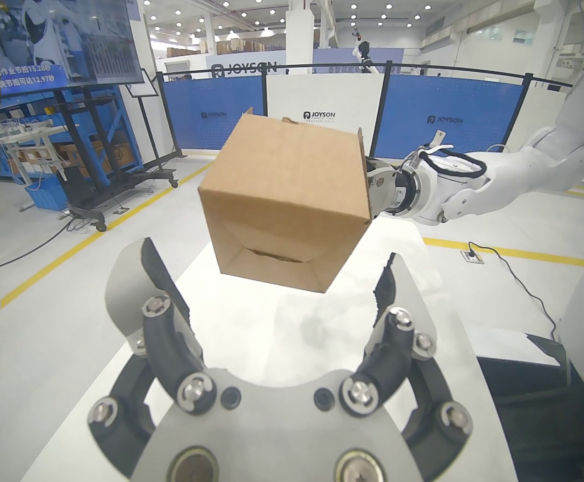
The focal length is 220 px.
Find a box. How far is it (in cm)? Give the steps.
Position in the image: (284, 200)
Opposite edges: (198, 188), (370, 217)
Size in the image = √((370 - 198)² + (217 - 188)²) = 174 px
Physical size ≈ 7.6 cm
Distance = focal length · physical size / size in the image = 220 · 7.6 / 174 = 9.6 cm
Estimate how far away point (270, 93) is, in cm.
270.0
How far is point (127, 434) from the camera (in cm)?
5.6
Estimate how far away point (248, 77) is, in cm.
265.4
